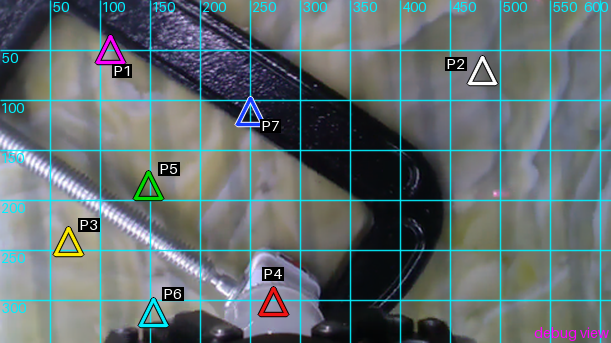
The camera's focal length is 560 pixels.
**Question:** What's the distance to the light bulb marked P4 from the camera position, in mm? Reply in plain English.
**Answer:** I'd estimate 218 mm.

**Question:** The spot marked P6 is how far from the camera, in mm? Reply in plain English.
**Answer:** 337 mm, roughly.

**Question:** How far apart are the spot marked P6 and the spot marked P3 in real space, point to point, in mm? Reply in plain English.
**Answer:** Looks like 66 mm.

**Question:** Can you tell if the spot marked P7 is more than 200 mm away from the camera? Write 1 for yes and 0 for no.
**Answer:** 1

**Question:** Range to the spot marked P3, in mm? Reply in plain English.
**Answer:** About 332 mm from the camera.

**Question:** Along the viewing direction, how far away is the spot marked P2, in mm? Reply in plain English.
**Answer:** I'd estimate 337 mm.

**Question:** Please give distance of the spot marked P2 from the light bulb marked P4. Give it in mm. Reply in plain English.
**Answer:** Looks like 201 mm.

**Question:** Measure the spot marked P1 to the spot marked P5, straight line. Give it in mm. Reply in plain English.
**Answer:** Looks like 83 mm.

